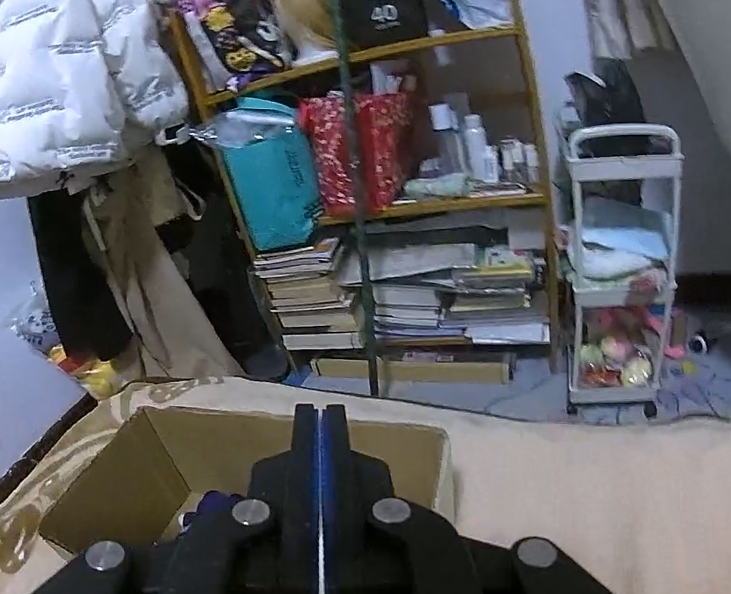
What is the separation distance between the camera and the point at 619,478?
12.46 inches

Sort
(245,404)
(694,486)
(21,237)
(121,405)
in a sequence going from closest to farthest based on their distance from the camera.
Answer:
(694,486) < (245,404) < (121,405) < (21,237)

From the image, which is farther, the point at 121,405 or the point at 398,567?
the point at 121,405

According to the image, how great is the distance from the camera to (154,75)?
0.794 m

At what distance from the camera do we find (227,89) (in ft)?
2.952

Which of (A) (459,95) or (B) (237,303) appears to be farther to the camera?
(B) (237,303)

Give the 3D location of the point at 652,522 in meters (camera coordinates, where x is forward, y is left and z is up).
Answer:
(0.270, -0.218, -0.164)

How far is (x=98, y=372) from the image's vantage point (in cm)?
106.5

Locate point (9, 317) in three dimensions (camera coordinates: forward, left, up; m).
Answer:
(0.984, 0.945, -0.054)

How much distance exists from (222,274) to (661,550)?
1145 millimetres

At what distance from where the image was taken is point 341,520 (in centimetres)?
7.3

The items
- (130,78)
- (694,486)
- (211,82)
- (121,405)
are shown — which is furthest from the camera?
(211,82)

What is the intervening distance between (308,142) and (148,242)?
44.9cm

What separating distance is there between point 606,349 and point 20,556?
41.40 inches

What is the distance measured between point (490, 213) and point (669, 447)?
0.699 meters

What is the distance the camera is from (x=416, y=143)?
1007mm

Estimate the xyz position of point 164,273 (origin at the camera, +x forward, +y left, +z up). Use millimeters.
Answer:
(1052, 483, 56)

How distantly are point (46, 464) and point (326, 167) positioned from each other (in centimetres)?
75.0

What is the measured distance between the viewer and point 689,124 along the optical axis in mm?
883

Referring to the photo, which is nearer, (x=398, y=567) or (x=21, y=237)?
(x=398, y=567)

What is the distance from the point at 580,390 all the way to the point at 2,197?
47.43 inches

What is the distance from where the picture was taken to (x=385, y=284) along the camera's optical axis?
1.058 meters

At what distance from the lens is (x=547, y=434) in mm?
387
